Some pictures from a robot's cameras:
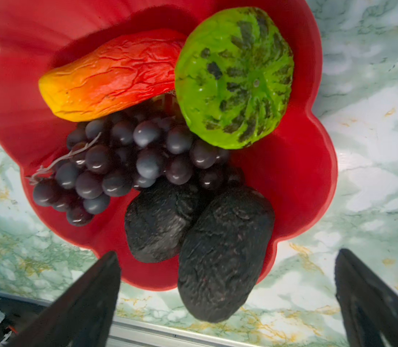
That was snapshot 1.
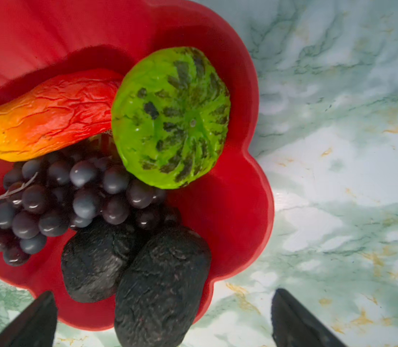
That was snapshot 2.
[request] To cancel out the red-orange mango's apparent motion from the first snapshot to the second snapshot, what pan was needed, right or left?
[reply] Left.
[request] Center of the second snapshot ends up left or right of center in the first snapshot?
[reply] Right.
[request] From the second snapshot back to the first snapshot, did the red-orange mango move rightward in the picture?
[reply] Yes.
